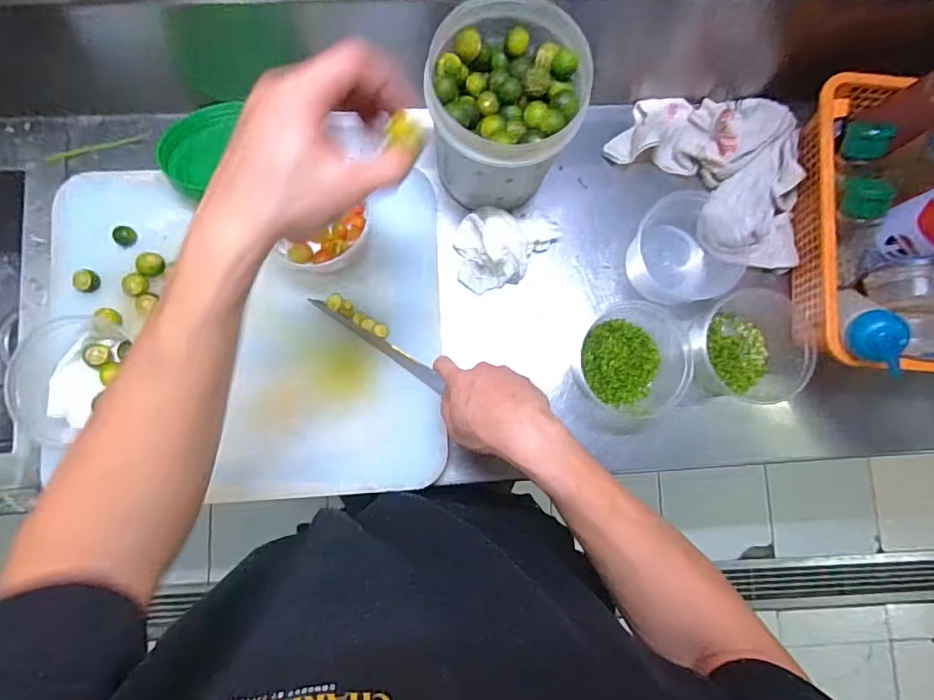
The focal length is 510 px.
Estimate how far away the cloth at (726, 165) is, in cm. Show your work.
Edge pixels: (603, 156), (798, 156)
Real span ≈ 22.0 cm
Span in pixels = 798 - 603 = 195 px
Distance = focal length · real span / span in pixels = 510 · 22.0 / 195 = 57.5 cm
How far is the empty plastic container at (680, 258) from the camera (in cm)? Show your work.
Edge pixels: (661, 197), (716, 298)
Real span ≈ 12.6 cm
Span in pixels = √((716 - 661)² + (298 - 197)²) = 115 px
Distance = focal length · real span / span in pixels = 510 · 12.6 / 115 = 55.9 cm
